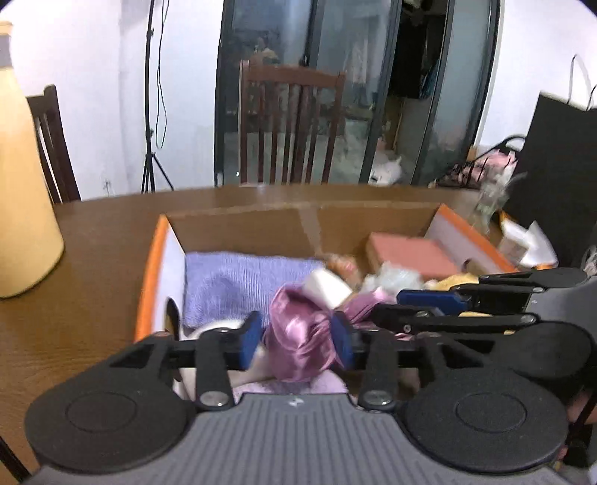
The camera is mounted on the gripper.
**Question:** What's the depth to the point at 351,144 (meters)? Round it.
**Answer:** 2.05 meters

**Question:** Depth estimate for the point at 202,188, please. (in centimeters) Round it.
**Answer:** 44 centimeters

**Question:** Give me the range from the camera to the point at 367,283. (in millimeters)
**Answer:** 232 millimeters

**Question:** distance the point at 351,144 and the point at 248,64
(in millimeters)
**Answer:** 1365 millimeters

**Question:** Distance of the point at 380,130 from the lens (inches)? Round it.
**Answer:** 76 inches

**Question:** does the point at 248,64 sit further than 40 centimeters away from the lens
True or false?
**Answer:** True

